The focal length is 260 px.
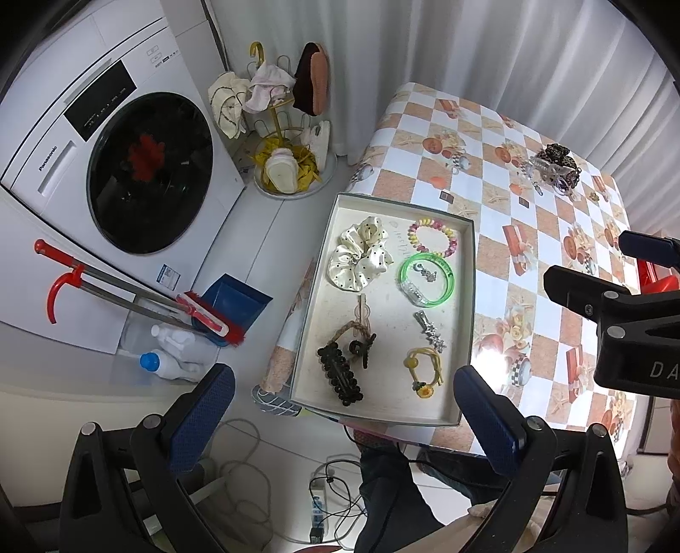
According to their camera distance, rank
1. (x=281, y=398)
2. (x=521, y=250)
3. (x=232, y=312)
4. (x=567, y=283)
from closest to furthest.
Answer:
(x=567, y=283) → (x=281, y=398) → (x=521, y=250) → (x=232, y=312)

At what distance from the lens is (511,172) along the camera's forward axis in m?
0.431

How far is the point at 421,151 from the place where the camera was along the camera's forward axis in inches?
17.34

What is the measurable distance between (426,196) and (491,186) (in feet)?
0.501

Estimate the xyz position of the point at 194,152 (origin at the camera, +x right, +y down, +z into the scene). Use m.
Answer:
(-0.492, -0.458, 0.677)

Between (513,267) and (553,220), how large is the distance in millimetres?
186

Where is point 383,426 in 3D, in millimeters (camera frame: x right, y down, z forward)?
(52, 172, 300)

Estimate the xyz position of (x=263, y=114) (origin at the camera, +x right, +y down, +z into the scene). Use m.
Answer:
(-0.377, -0.829, 0.994)

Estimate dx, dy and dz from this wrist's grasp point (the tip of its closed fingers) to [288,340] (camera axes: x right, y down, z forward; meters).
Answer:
(-0.073, 0.033, 0.214)

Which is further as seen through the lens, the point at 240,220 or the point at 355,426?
the point at 240,220

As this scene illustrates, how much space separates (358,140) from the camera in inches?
39.27

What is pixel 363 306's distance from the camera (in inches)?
13.48

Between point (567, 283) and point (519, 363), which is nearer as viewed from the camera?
point (567, 283)

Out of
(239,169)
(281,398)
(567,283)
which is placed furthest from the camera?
(239,169)

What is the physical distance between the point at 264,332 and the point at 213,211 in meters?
0.518

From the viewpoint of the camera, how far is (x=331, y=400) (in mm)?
312

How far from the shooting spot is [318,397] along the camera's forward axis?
314mm

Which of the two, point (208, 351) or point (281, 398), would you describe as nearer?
point (281, 398)

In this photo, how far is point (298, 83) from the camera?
631 millimetres

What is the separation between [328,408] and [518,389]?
279mm

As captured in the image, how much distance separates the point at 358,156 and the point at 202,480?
4.920ft

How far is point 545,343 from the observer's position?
0.325 metres

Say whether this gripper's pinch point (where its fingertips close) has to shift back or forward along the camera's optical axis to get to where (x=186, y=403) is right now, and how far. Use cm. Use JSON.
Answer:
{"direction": "back", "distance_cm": 5.6}

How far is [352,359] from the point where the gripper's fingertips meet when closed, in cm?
20.3

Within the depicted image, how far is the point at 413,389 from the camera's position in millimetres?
313

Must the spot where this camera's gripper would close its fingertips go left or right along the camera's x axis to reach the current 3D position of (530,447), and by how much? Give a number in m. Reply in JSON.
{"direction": "right", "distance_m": 0.057}

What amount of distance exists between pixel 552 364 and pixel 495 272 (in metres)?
0.186
